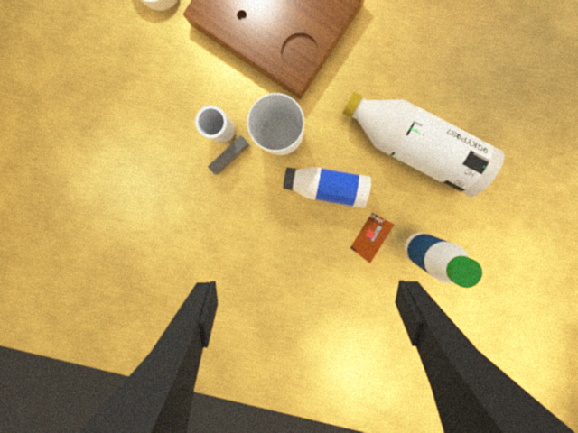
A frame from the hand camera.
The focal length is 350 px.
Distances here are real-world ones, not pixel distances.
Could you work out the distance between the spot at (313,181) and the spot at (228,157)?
Roughly 12.1 centimetres

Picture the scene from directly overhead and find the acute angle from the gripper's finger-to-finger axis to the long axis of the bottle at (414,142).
Roughly 28°

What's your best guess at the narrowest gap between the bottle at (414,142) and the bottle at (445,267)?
Roughly 6.5 centimetres

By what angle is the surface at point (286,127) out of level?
Roughly 0°

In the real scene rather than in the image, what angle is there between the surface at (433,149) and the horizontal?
Roughly 18°

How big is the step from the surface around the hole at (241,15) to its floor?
Roughly 1.0 centimetres

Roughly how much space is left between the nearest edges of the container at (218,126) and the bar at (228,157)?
Roughly 0.9 centimetres

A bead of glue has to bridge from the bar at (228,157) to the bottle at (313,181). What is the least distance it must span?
Roughly 6.2 centimetres

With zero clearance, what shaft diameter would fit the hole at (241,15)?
Roughly 1.3 centimetres

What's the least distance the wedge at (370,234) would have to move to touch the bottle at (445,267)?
Roughly 3.9 centimetres

